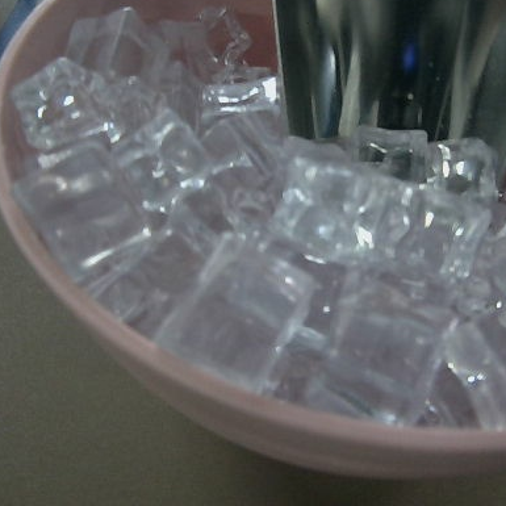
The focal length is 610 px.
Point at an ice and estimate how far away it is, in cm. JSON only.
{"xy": [245, 309], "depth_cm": 12.3}
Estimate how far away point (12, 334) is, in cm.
21.6
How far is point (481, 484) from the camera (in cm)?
19.7
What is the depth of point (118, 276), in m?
0.146
